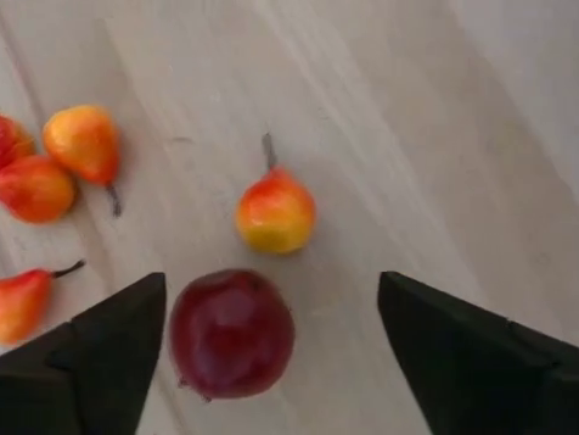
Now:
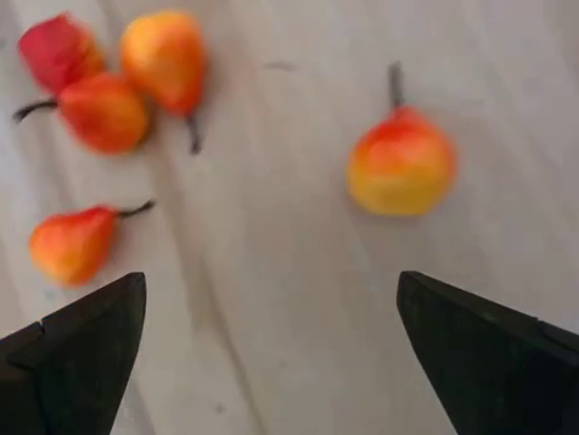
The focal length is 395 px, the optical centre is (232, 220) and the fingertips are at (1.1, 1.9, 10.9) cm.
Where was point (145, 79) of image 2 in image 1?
[67, 159]
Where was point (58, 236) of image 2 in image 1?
out of view
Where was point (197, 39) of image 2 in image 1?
[109, 124]
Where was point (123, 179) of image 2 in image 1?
[55, 244]
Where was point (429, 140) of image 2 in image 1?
[295, 193]
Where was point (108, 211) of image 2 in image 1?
[43, 273]
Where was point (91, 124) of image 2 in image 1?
[24, 201]
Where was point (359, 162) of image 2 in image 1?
[243, 214]
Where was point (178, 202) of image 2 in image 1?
[105, 259]
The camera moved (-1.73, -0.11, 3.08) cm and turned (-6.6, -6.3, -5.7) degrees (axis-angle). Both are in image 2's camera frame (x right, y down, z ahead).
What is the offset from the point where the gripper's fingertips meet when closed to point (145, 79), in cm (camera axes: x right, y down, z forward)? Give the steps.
Same point in image 1: (67, 159)
Lens distortion: small
Corrected for the turn = (67, 159) rotated by (6.6, 6.3, 5.7) degrees = (121, 101)
Shift in x = 121 - 145 = -24 px
Pixels from centre = 121 - 232 = -111 px
Depth = (focal length * move right - pixels from centre * move ahead) / shift = (395 * (-1.73) - (-111) * 3.08) / (-24) = (-683.35 - (-341.88)) / (-24) = -341.47 / (-24) = 14.2 cm
Right of the camera = (x - centre x) * depth / focal length = (145 - 232) * 14.2 / 395 = -3.1 cm
Down from the camera = (y - centre y) * depth / focal length = (79 - 220) * 14.2 / 395 = -5.1 cm
Offset = (right, down, depth) - fingertips = (-3.1, -5.1, 14.2) - (1.1, 1.9, 10.9) = (-4.2, -7.0, 3.3) cm
Would closing now pinch that exact spot? no
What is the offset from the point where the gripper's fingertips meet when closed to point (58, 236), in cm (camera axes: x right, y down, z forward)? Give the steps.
Same point in image 1: out of view, so can't triangulate
Depth ~ 14.6 cm
Right of the camera = (x - centre x) * depth / focal length = (58 - 232) * 14.6 / 395 = -6.4 cm
Down from the camera = (y - centre y) * depth / focal length = (236 - 220) * 14.6 / 395 = 0.6 cm
Offset = (right, down, depth) - fingertips = (-6.4, 0.6, 14.6) - (1.1, 1.9, 10.9) = (-7.5, -1.3, 3.7) cm
Would closing now pinch that exact spot? no
